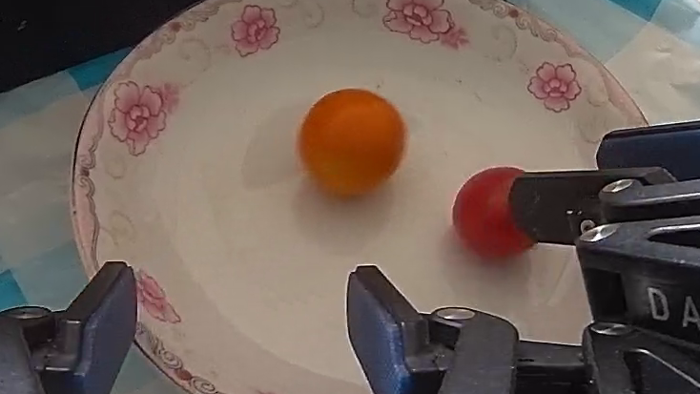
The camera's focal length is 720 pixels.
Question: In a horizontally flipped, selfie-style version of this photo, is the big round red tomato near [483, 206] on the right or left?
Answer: left

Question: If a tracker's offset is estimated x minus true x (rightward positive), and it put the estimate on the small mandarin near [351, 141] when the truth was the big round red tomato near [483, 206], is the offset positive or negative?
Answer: negative

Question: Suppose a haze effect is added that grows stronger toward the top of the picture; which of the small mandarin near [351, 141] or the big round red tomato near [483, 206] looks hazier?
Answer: the small mandarin

